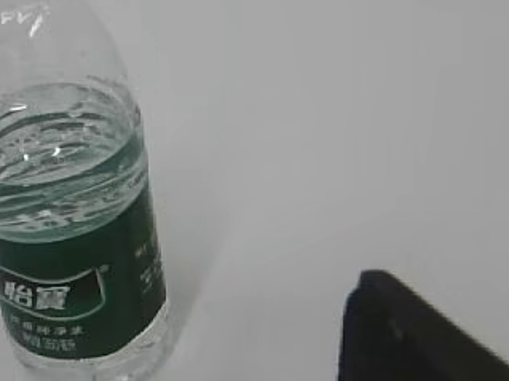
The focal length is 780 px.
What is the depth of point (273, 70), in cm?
43.4
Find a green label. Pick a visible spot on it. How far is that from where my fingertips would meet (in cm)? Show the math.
Where the fingertips would meet: at (136, 299), depth ~ 12.1 cm
Green label: at (78, 295), depth ~ 24.3 cm
Ahead = object depth - fingertip depth = 24.3 - 12.1 = 12.2 cm
Right of the fingertips ~ -1.9 cm
Down from the fingertips ~ 2.4 cm
Total distance = sqrt(ahead**2 + right**2 + down**2) = sqrt(12.2**2 + (-1.9)**2 + 2.4**2) = 12.6 cm
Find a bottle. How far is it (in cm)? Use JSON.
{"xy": [47, 141], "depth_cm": 21.9}
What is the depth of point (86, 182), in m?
0.224
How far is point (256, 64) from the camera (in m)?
0.443
